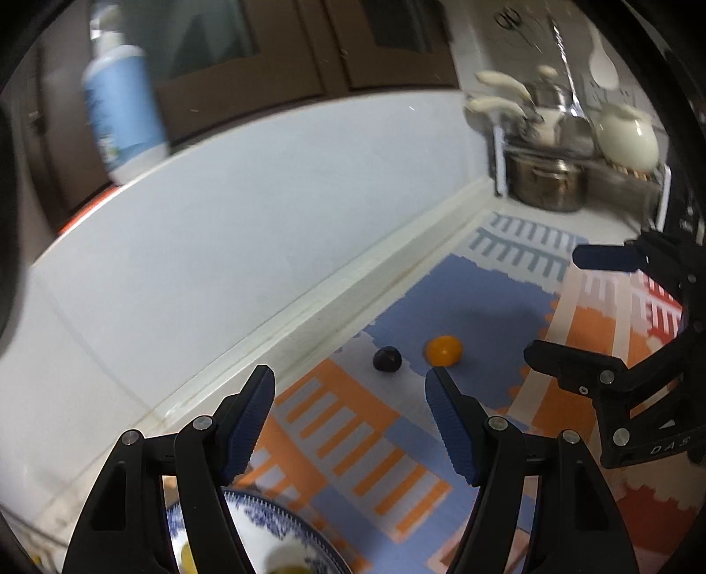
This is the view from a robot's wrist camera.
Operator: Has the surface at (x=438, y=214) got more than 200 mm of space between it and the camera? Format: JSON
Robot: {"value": true}
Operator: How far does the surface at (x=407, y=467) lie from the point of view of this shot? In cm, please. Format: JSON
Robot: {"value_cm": 18.2}
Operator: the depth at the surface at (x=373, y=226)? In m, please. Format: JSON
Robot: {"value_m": 0.330}
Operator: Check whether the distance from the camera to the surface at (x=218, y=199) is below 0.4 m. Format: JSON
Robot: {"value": true}
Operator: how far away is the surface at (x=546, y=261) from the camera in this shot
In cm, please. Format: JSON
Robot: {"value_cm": 32.1}
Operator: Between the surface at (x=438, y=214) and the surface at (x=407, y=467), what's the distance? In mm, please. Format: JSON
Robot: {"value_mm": 359}
